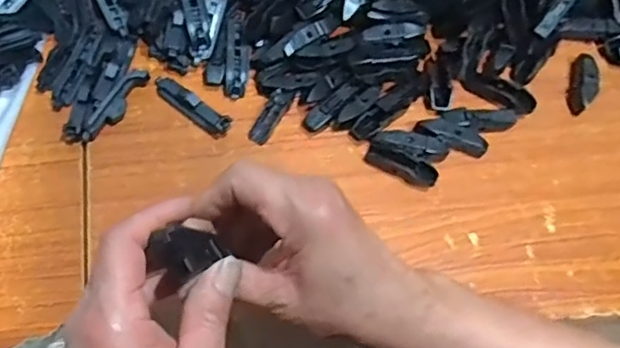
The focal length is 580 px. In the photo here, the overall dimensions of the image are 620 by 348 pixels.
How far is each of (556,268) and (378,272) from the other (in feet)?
0.66

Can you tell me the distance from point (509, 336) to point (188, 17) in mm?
322

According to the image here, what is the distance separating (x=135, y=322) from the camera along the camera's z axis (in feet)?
0.78

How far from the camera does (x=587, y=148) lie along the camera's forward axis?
0.49m

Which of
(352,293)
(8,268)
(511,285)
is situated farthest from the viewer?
(511,285)

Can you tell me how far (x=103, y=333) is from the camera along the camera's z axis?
0.760 feet

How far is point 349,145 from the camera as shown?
463 mm

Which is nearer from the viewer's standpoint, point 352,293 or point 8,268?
point 352,293

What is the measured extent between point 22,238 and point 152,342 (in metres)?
0.21

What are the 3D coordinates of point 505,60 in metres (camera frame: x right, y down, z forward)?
(0.149, -0.089, 0.500)

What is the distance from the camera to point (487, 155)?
18.74 inches

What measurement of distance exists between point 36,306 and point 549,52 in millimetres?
440

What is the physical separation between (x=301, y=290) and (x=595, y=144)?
30.8 cm

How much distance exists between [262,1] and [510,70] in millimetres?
208

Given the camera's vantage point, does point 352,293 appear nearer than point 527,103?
Yes

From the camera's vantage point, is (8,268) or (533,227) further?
(533,227)

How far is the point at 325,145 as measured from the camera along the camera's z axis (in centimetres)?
46.0

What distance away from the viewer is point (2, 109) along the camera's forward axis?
1.420 feet

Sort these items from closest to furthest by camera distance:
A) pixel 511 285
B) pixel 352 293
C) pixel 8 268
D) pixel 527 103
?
pixel 352 293, pixel 8 268, pixel 511 285, pixel 527 103

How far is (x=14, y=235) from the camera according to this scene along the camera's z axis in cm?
39.2

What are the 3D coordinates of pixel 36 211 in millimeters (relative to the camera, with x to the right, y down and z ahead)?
(-204, 28, 401)

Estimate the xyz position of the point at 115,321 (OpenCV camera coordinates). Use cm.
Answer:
(-8.3, 6.3, 23.4)

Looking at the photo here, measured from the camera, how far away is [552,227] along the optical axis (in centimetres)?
45.3
